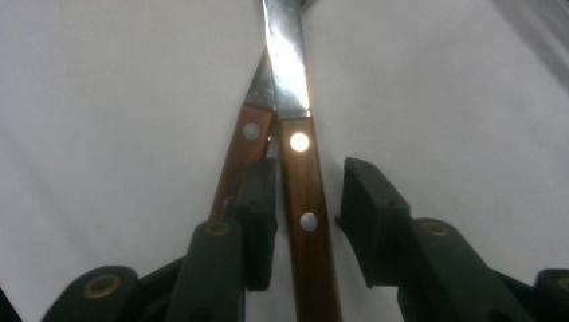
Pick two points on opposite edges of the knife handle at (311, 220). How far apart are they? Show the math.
Real span ~ 1.2 cm
Endpoints: (287, 222), (326, 219)
Span in the image = sqrt((326 - 287)**2 + (222 - 219)**2) = 39 px
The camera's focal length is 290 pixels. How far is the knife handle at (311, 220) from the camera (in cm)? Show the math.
Depth = focal length * real span / span in the image = 290 * 1.2 / 39 = 8.9 cm
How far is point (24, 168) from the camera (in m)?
0.115
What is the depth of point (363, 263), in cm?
7.9
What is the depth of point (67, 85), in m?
0.118
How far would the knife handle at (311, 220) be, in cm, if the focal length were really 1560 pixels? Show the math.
Depth = focal length * real span / span in the image = 1560 * 1.2 / 39 = 48.0 cm
